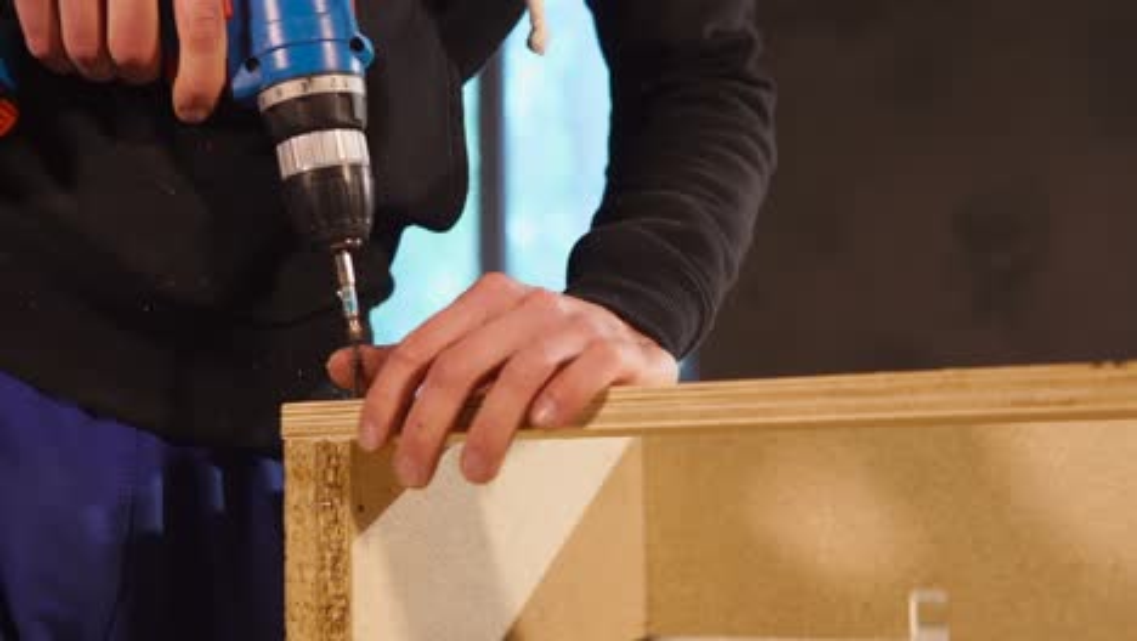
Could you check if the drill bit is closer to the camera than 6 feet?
Yes
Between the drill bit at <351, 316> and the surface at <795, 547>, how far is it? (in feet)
About 1.2 feet
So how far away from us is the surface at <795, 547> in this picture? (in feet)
About 4.4 feet
